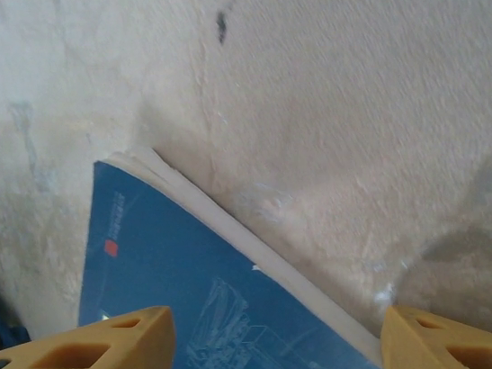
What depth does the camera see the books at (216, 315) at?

13.4 centimeters or so.

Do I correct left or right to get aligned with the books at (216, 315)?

For the books at (216, 315), it's left.

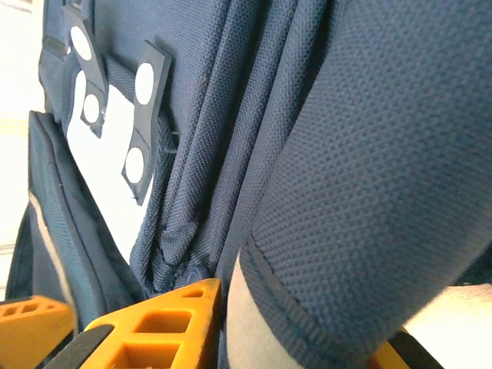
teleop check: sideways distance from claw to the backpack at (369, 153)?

Probably 1.9 centimeters to the right.

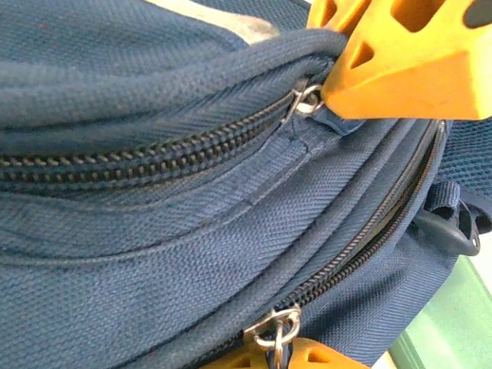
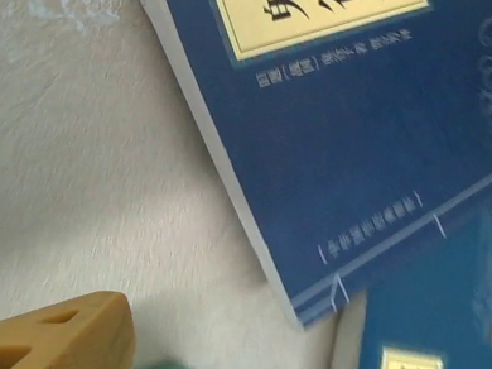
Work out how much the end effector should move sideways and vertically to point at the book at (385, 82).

2.7 centimeters to the right and 0.7 centimeters up, then it's aligned.

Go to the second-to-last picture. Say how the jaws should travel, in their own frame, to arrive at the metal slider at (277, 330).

You'd move 0.1 centimeters to the left, 1.3 centimeters up and 0.2 centimeters back.

